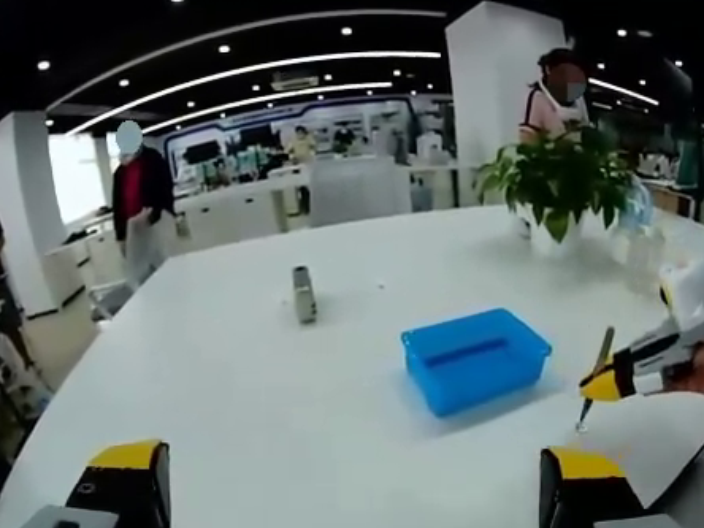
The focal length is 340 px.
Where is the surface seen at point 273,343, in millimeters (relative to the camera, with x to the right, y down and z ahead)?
(-131, 131, 537)

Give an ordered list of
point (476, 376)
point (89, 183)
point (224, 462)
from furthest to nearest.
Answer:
point (89, 183)
point (476, 376)
point (224, 462)

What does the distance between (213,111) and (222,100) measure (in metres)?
0.29

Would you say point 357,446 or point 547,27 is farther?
point 547,27

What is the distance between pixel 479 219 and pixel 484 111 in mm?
2531

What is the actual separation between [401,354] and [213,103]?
5.87m

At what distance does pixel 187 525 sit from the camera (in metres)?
0.23

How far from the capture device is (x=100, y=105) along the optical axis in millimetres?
3568

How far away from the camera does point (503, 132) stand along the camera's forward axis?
9.159 ft

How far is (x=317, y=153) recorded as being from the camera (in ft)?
16.76

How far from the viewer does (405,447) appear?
1.037 feet

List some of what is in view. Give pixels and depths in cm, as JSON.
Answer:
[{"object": "potted plant", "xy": [562, 178], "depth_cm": 59.0}]

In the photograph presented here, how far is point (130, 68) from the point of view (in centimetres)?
310.1

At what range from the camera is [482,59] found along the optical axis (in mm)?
2738

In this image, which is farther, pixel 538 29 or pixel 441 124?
pixel 441 124

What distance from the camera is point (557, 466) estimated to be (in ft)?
0.25

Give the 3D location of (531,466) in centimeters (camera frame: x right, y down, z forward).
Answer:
(18.3, 20.3, 25.9)

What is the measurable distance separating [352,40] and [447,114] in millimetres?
1919
